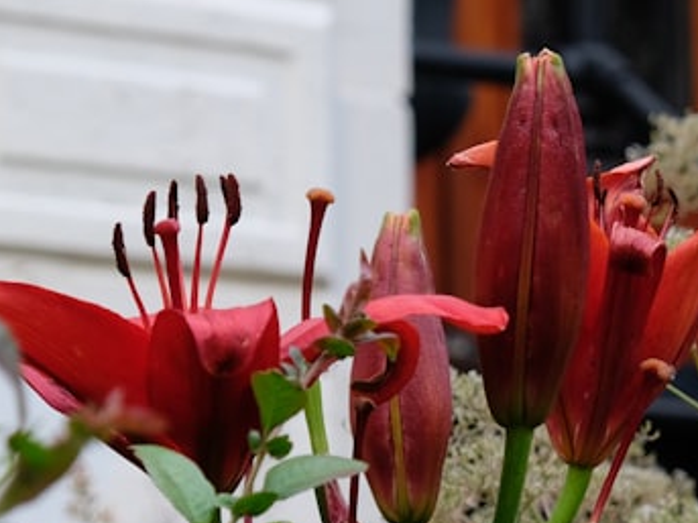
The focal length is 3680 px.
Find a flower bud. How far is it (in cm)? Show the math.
Location: (534, 245)
Edge pixels: (517, 428), (546, 49)
Size in the image = sqrt((546 - 517)^2 + (428 - 49)^2) = 380 px
Physical size: about 9.9 cm
Distance = focal length * physical size / size in the image = 3680 * 9.9 / 380 = 95.9 cm
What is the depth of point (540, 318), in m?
0.962
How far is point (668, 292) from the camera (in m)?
0.999
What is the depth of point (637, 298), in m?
0.985
